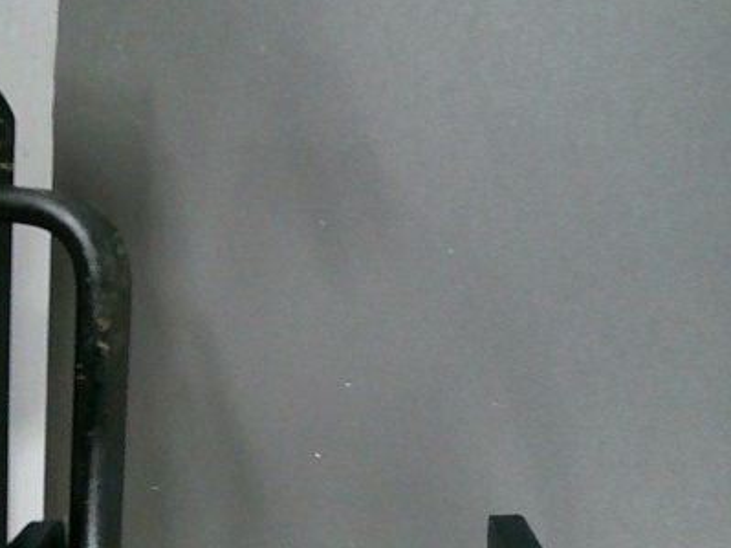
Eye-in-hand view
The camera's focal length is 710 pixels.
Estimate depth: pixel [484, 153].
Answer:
about 275 millimetres
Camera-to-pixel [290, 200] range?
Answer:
about 283 millimetres
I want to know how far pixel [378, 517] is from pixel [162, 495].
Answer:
about 93 millimetres
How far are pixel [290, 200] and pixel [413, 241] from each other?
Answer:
about 51 millimetres
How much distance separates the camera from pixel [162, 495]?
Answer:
about 298 millimetres
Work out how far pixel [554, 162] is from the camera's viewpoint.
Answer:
about 273 millimetres
